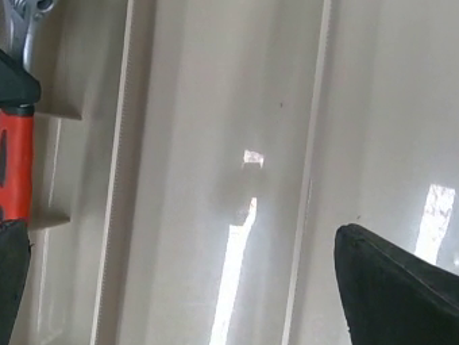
<question>What's the spacing between the jaw tips and the red handle near (12, 161) in mm? Digits only.</question>
<answer>226</answer>
